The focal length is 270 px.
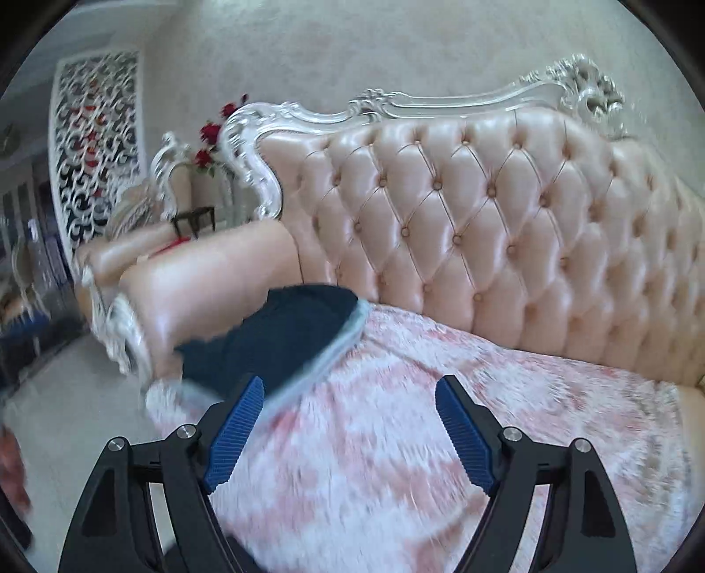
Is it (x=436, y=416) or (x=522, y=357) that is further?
(x=522, y=357)

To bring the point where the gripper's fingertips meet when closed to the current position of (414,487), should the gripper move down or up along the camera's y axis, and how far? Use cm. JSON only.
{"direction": "down", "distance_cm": 19.5}

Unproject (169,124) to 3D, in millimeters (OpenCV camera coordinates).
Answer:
(-1113, -1110, 1145)

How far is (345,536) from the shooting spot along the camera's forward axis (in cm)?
22.6

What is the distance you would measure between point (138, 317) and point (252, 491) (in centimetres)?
39.4

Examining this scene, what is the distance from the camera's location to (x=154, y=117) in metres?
1.17

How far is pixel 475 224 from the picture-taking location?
53.4cm

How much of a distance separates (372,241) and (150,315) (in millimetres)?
539

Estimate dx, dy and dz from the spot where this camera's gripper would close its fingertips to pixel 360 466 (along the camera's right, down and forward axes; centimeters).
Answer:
(1.4, 17.4, 17.7)

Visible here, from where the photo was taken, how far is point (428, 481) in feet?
0.93

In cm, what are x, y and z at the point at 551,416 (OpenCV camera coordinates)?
(35.3, 19.8, 34.7)

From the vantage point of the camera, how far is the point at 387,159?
0.59m

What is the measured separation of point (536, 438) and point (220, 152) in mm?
1018

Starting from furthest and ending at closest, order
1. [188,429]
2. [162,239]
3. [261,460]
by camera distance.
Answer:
1. [162,239]
2. [261,460]
3. [188,429]

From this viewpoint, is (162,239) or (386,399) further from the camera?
(162,239)

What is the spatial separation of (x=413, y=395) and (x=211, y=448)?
15.92 inches

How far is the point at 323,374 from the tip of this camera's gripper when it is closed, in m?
0.34

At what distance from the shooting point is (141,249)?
1000mm

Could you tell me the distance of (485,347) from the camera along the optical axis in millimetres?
562

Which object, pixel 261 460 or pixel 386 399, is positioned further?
pixel 386 399

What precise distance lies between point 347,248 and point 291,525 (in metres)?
0.62

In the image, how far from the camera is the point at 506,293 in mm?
544

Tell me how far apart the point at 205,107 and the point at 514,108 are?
136.2 cm

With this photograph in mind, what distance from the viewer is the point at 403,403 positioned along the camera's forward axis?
1.349 ft

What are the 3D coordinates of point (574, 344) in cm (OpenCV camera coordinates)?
(54.5, 10.0, 48.5)

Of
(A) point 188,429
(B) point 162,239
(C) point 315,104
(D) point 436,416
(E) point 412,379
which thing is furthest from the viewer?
(B) point 162,239

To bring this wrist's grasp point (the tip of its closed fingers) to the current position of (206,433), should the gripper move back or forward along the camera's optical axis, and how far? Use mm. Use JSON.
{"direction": "back", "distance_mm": 56}
